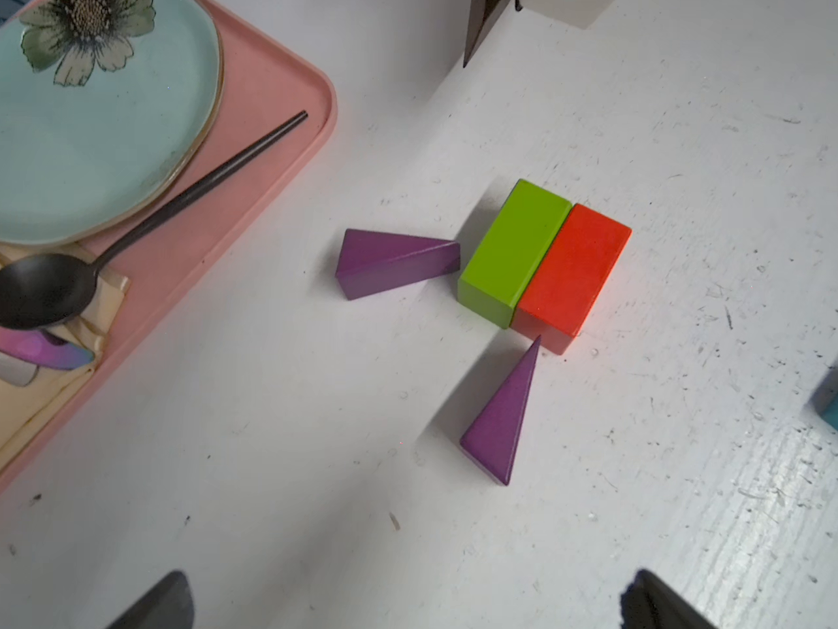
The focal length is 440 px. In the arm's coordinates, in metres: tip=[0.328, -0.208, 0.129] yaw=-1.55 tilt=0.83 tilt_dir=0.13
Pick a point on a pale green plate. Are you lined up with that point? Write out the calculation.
Pale green plate: pixel (53, 159)
Spot straight below the gripper: (436, 549)
Gap right in the picture ≈ -0.244 m
Gap up in the picture ≈ 0.217 m
Picture right, in the arm's axes = (cos(yaw), sin(yaw)) = (cos(-1.55), sin(-1.55)) = (0.021, -1.000)
Picture up, in the arm's axes = (-sin(yaw), cos(yaw)) = (1.000, 0.021)
Move = gap right × picture right + gap up × picture up = -0.244 × (0.021, -1.000) + 0.217 × (1.000, 0.021) = (0.212, 0.249) m
Goal = tip + move = (0.328, -0.208) + (0.212, 0.249) = (0.540, 0.041) m
Distance to move = √(0.212² + 0.249²) = 0.327 m
Lined up (within 0.02 m)? 0.327 ≥ 0.02, so no
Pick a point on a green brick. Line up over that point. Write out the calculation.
Green brick: pixel (506, 259)
Spot straight below the gripper: (436, 549)
Gap right in the picture ≈ 0.039 m
Gap up in the picture ≈ 0.120 m
Picture right, in the arm's axes = (cos(yaw), sin(yaw)) = (cos(-1.55), sin(-1.55)) = (0.021, -1.000)
Picture up, in the arm's axes = (-sin(yaw), cos(yaw)) = (1.000, 0.021)
Move = gap right × picture right + gap up × picture up = 0.039 × (0.021, -1.000) + 0.120 × (1.000, 0.021) = (0.121, -0.036) m
Goal = tip + move = (0.328, -0.208) + (0.121, -0.036) = (0.449, -0.244) m
Distance to move = √(0.121² + (-0.036)²) = 0.126 m
Lined up before the move (within 0.02 m)? 0.126 ≥ 0.02, so no
